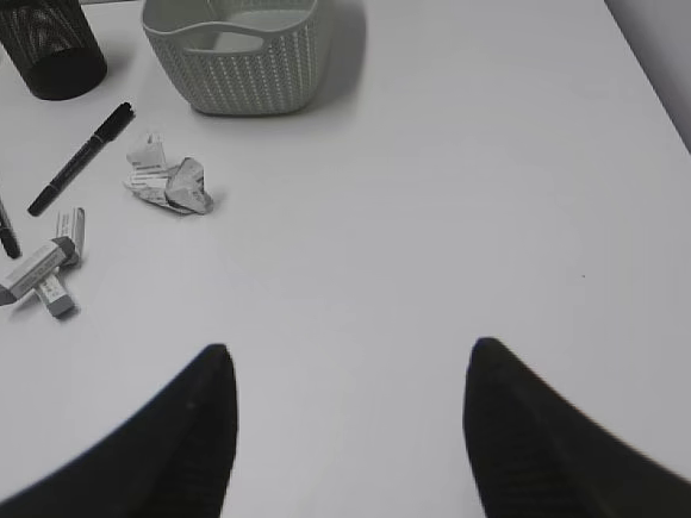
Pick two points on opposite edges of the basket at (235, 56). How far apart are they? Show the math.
Real size ≈ 14.2 cm
Edge pixels: (157, 57), (327, 57)
Size in pixels = 327 - 157 = 170 px
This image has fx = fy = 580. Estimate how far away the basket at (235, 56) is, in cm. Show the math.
Depth = focal length × real size / size in pixels = 580 × 14.2 / 170 = 48.4 cm
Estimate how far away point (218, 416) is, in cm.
10.5
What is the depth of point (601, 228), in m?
0.431
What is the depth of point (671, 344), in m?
0.371
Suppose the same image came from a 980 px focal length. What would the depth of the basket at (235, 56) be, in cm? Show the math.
Depth = focal length × real size / size in pixels = 980 × 14.2 / 170 = 81.9 cm
